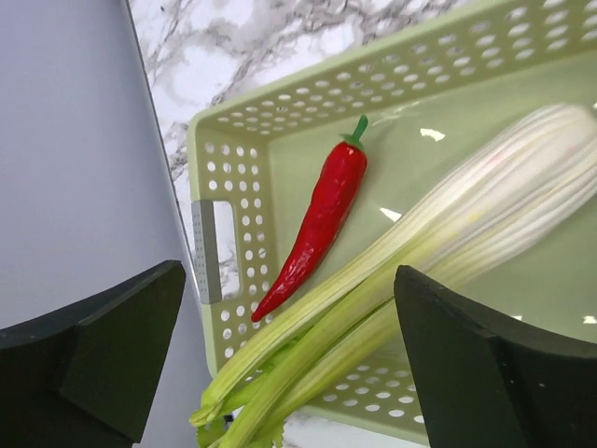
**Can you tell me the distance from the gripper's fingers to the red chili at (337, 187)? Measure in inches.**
5.2 inches

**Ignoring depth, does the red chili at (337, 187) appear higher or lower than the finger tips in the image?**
higher

